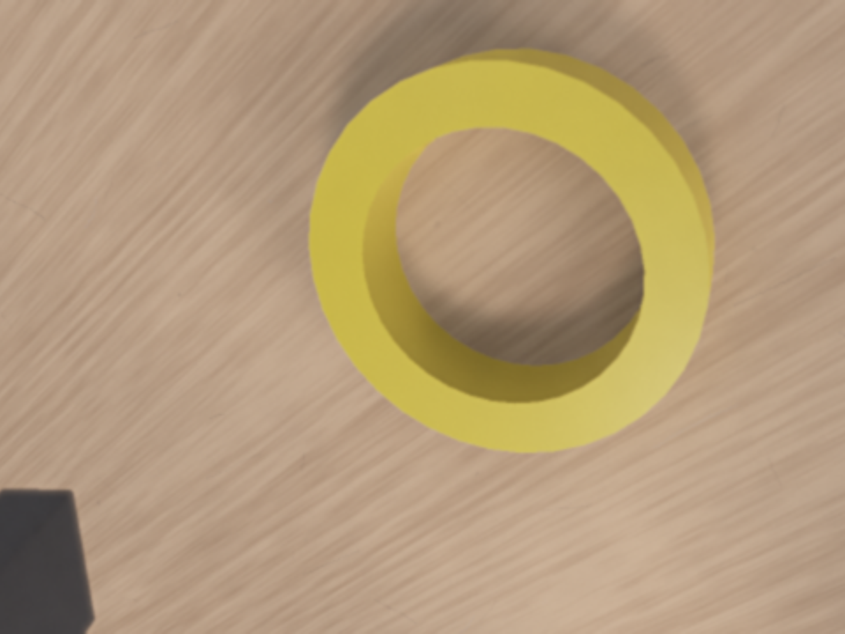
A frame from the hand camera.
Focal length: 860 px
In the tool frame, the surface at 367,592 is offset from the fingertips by 1.9 inches left, 5.2 inches down and 6.7 inches forward.
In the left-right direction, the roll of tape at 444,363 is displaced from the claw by 0.6 inches left.
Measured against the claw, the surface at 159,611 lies left.
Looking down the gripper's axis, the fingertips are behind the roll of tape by 5.4 inches.
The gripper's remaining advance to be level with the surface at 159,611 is 7.8 inches.
